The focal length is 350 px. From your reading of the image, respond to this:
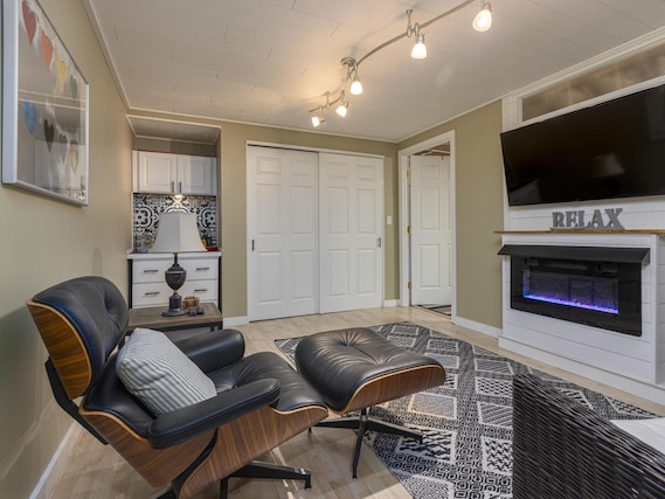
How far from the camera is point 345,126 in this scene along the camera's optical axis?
4.42 m

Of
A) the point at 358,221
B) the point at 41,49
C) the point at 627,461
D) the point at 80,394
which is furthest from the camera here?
the point at 358,221

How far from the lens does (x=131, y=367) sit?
1098 mm

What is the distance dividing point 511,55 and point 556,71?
60cm

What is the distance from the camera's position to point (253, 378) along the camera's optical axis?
1676mm

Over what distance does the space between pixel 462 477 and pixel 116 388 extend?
4.78 ft

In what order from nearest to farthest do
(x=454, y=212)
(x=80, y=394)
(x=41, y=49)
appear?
(x=80, y=394), (x=41, y=49), (x=454, y=212)

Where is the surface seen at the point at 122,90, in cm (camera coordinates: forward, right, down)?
(333, -196, -149)

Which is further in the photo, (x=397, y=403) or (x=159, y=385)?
(x=397, y=403)

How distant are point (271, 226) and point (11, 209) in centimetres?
325

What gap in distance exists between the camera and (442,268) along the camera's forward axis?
207 inches

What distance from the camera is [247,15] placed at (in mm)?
2192

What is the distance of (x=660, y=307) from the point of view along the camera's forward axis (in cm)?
220

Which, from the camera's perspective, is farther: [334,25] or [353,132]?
[353,132]

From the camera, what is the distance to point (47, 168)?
1484 millimetres

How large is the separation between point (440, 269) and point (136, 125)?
445 centimetres

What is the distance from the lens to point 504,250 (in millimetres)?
3214

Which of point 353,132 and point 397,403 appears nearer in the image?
point 397,403

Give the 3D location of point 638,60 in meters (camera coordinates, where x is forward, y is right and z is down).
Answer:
(2.48, 2.28, -1.41)

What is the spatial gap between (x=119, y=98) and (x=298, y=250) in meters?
2.47

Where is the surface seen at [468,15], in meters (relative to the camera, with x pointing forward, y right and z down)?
(2.12, 0.85, -1.46)

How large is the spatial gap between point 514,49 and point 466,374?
249 cm

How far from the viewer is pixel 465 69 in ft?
9.34
